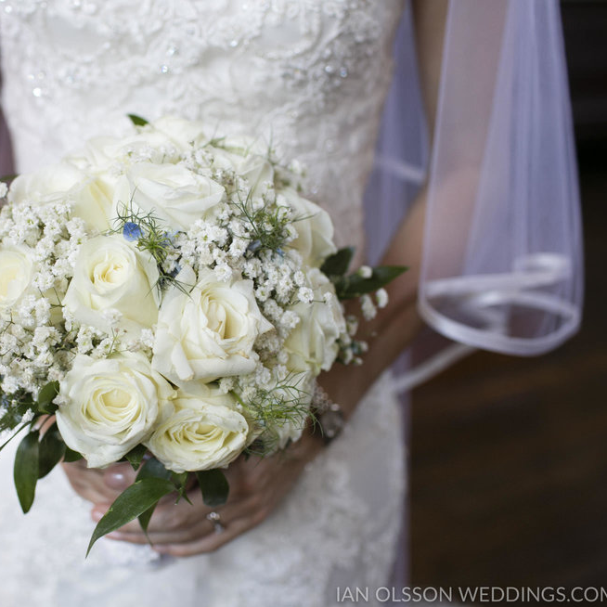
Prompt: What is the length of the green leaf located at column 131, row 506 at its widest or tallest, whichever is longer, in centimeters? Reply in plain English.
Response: Roughly 7.2 centimeters at its longest.

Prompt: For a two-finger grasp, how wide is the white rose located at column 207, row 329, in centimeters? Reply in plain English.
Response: It's about 7.1 centimeters across.

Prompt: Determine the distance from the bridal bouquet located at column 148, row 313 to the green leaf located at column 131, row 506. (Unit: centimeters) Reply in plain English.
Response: Close to 12.8 centimeters.

